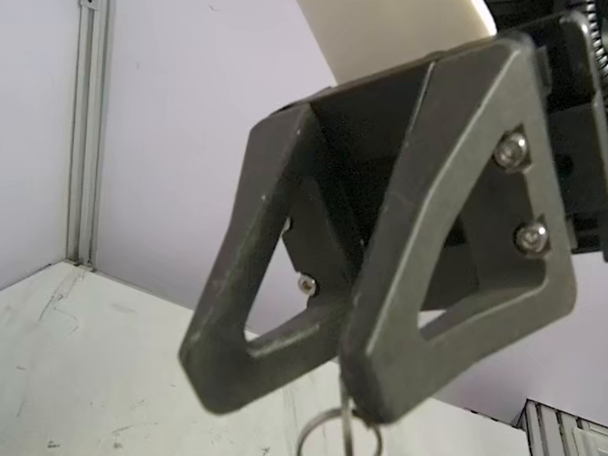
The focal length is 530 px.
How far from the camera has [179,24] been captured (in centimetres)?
74.4

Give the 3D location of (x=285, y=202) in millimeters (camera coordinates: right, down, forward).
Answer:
(-4, -6, 132)

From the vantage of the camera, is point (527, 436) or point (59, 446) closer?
point (59, 446)

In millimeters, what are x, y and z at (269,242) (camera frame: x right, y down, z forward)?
(-7, 3, 124)

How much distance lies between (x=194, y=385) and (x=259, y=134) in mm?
73

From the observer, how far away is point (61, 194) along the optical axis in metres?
0.830

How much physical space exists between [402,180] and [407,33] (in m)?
0.052

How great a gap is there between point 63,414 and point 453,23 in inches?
22.07

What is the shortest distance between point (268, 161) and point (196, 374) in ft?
0.187

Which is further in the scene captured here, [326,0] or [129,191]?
[129,191]

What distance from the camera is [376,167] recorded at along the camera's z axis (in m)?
0.152

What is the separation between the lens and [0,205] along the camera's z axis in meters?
0.724

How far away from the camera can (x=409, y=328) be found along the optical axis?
0.090 m

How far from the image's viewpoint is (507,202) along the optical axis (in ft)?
0.399

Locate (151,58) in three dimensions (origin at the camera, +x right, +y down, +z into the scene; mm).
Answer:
(-206, -220, 770)

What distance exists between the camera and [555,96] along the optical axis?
0.138 metres

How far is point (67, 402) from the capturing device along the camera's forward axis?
58.1cm

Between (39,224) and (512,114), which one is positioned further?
(39,224)

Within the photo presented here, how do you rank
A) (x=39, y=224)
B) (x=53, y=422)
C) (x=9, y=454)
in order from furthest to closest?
(x=39, y=224), (x=53, y=422), (x=9, y=454)

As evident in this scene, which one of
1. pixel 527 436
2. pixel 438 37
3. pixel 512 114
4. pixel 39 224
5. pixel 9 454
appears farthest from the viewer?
pixel 39 224

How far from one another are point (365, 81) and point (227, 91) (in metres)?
0.636

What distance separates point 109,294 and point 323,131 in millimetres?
691

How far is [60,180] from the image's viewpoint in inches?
32.16
